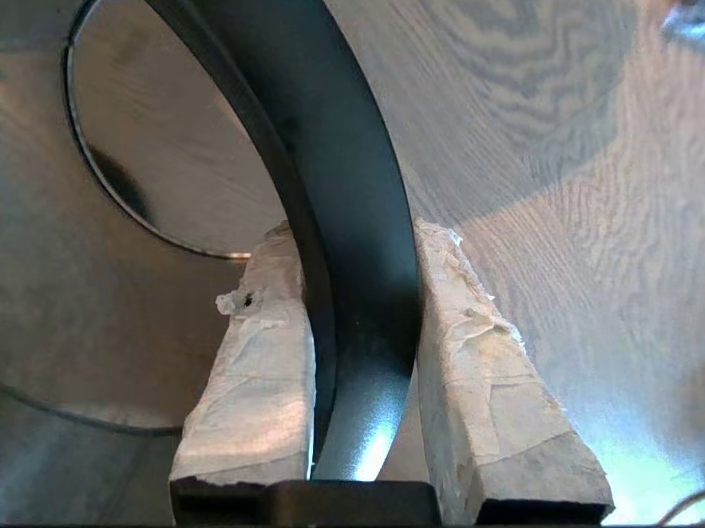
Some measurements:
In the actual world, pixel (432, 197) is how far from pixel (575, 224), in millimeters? 177mm
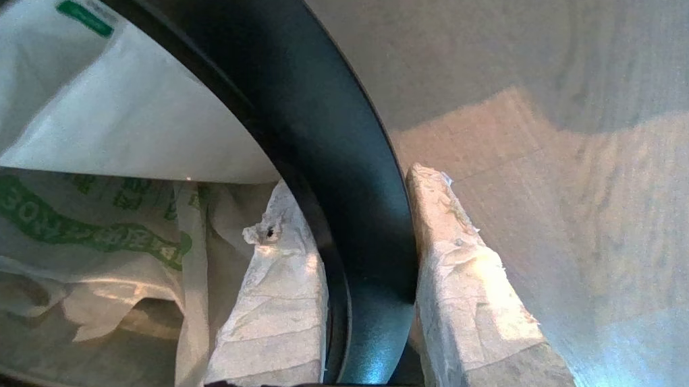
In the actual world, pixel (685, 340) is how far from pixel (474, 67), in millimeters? 501mm
